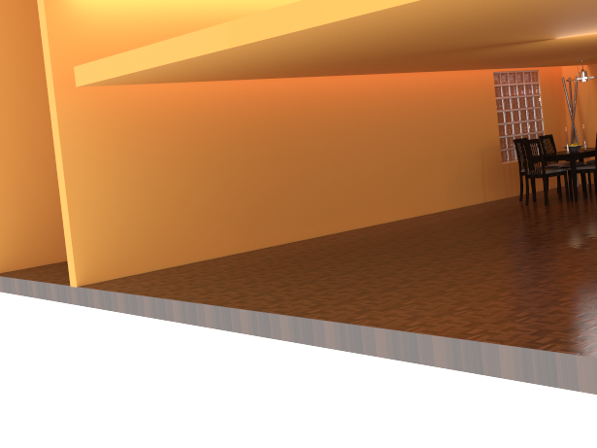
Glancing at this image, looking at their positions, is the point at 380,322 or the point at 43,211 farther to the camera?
the point at 43,211

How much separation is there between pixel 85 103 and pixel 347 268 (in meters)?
2.78

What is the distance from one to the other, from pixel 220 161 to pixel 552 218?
348cm

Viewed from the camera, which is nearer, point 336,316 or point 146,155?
point 336,316

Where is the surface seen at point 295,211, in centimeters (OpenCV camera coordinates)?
(-3, -14, 926)

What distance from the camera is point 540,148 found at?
33.3 feet

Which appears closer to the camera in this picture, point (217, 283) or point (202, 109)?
point (217, 283)

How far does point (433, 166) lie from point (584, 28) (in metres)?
4.17

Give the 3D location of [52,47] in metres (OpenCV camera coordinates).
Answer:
(-2.14, -1.54, 7.44)

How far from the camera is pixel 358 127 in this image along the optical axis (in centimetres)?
987

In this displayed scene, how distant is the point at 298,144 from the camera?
9.28m

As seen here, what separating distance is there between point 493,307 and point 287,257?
3.33 m

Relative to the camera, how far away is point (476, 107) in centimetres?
1127

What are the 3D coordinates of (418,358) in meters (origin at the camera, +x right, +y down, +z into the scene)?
(0.64, 0.71, 4.62)

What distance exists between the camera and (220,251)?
8.63 m

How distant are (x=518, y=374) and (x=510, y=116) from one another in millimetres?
8172

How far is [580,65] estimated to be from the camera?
40.5 ft

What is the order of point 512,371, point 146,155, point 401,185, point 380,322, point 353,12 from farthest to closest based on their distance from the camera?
point 401,185 → point 146,155 → point 380,322 → point 353,12 → point 512,371

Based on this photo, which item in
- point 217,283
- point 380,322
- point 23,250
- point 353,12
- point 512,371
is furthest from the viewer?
point 23,250

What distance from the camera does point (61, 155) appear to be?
7512mm

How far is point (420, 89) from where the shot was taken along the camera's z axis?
416 inches

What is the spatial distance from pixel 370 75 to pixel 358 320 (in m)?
5.45

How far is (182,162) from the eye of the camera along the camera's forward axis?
8.33m
